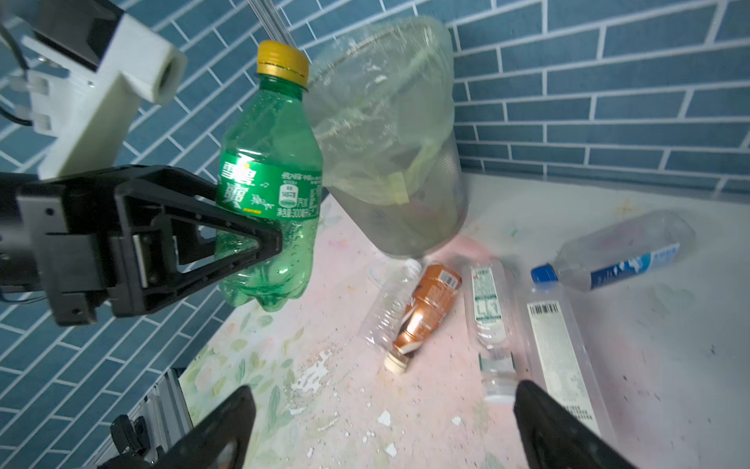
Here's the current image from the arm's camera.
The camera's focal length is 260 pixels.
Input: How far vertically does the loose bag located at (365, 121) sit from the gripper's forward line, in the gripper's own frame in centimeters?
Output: Go 7.2 cm up.
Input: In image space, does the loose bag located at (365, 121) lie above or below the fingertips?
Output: In the camera image, the loose bag located at (365, 121) is above the fingertips.
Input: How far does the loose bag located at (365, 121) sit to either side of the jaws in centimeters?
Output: Close to 1.2 cm left.
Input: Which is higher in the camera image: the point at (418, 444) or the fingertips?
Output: The fingertips are higher in the camera image.
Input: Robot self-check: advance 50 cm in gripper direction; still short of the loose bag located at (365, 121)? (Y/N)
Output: N
